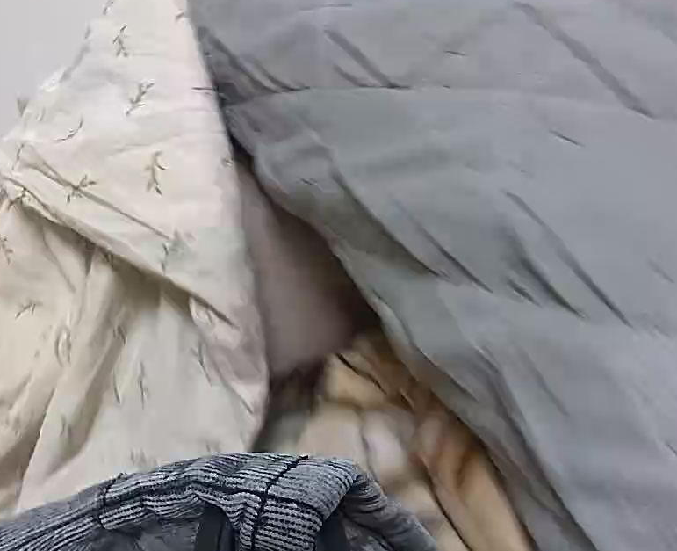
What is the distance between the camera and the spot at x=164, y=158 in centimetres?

27.9

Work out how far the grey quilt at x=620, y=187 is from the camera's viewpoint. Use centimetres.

17.2

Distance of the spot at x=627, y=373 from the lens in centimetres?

15.6

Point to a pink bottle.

Not in this picture

